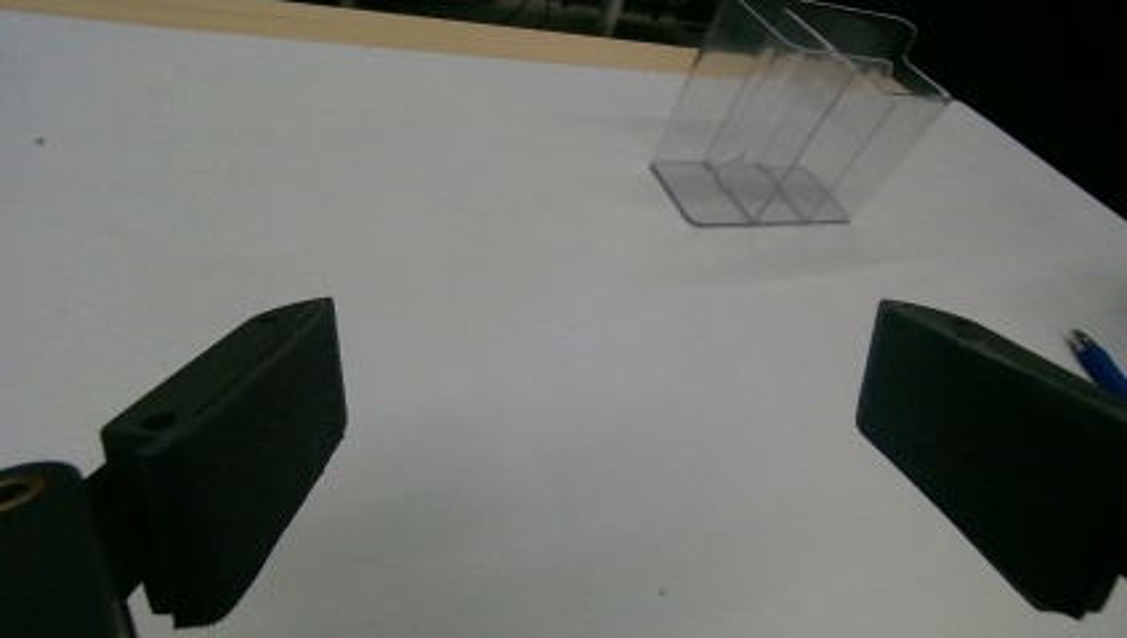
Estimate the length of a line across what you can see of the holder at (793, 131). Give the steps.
Physical span ≈ 14.0 cm
Edge pixels: (671, 112), (939, 112)
Span in the image = 939 − 671 = 268 px
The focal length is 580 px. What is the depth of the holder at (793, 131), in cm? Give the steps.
Depth = focal length × physical span ÷ span in the image = 580 × 14.0 ÷ 268 = 30.3 cm
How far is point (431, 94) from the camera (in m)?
0.332
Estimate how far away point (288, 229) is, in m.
0.236
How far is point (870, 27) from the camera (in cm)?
31.6
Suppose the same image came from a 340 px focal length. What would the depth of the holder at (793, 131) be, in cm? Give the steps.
Depth = focal length × physical span ÷ span in the image = 340 × 14.0 ÷ 268 = 17.8 cm
